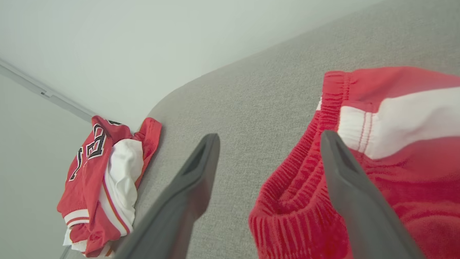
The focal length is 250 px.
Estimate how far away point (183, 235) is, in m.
0.068
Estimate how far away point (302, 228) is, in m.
0.119
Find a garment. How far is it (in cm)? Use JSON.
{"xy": [115, 152], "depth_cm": 34.6}
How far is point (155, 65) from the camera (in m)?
0.727
